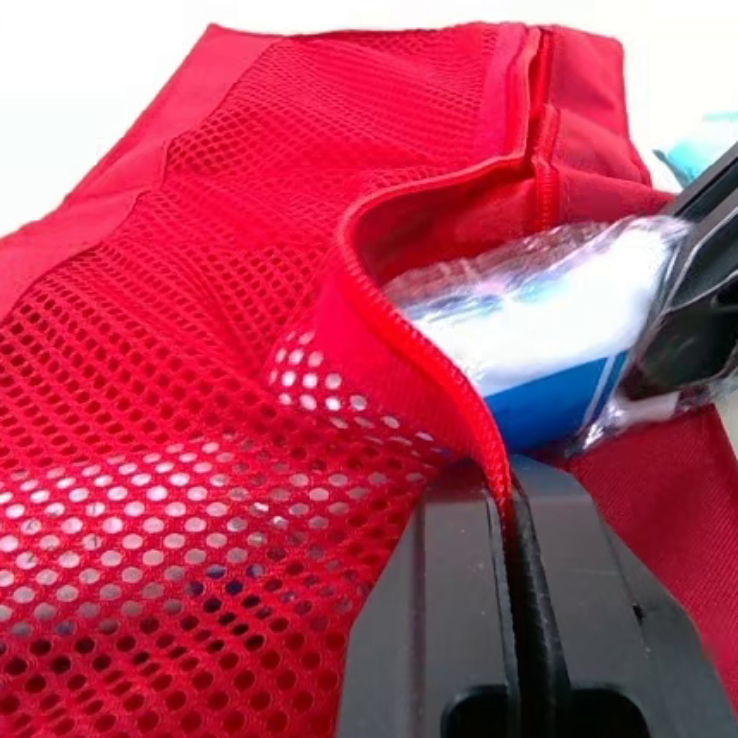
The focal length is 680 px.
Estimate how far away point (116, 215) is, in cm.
17.3
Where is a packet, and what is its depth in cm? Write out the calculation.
Location: (547, 325)
Opposite edges: (531, 235), (592, 442)
Size in pixels = √((592 − 531)² + (442 − 235)²) = 216 px
True size ≈ 3.7 cm
Distance = focal length × true size / size in pixels = 680 × 3.7 / 216 = 11.6 cm
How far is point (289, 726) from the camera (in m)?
0.079
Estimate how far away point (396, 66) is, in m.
0.210
